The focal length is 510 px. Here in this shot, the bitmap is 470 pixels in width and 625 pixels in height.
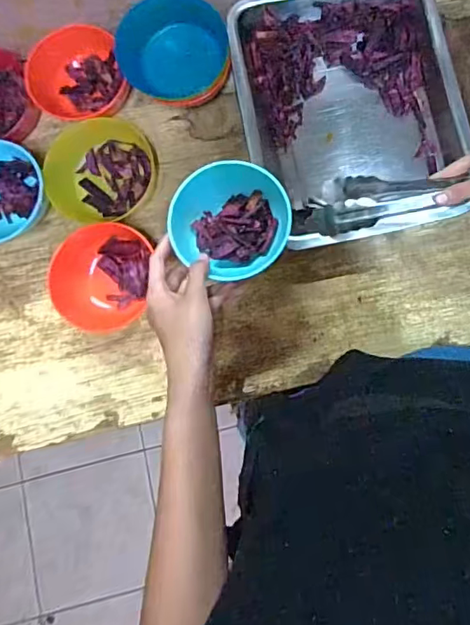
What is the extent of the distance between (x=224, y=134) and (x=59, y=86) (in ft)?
0.648

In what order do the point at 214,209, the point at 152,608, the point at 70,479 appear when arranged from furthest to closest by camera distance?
the point at 70,479, the point at 214,209, the point at 152,608

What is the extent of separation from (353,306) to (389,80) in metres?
0.269

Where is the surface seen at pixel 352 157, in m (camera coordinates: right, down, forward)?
(0.139, -0.185, 0.559)

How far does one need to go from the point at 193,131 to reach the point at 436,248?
314 mm

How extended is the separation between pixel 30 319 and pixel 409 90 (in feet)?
1.649

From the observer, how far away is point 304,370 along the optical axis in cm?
58.0

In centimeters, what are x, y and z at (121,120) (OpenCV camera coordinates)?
(-12.8, -22.8, 59.0)

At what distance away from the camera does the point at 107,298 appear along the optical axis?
60.4 centimetres

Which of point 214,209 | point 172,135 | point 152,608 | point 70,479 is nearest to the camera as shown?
point 152,608

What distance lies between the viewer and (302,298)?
0.574 meters

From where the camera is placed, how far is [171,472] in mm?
427

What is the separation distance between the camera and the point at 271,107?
0.557m

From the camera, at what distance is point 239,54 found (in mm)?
540

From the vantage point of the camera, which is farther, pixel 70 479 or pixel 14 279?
pixel 70 479

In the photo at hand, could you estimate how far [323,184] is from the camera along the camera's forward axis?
1.844 feet

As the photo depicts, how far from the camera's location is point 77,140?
585 millimetres

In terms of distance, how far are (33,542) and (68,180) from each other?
1.069m

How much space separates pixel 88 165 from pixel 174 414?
1.065ft

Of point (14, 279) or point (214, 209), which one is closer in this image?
point (214, 209)

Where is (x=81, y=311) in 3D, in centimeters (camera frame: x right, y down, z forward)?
(-15.5, -1.2, 59.7)

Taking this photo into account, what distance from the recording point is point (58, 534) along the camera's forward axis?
4.679 ft
